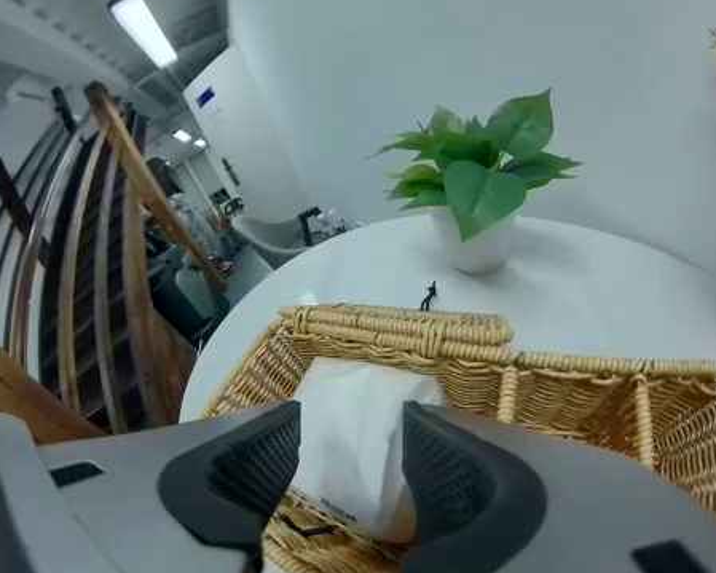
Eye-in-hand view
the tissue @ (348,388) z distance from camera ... 0.15 meters
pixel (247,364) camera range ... 0.18 meters
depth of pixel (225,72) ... 1.75 meters
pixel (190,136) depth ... 2.97 meters
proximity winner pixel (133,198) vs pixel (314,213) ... Pixel (314,213)
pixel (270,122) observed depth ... 2.01 meters
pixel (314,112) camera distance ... 1.01 meters
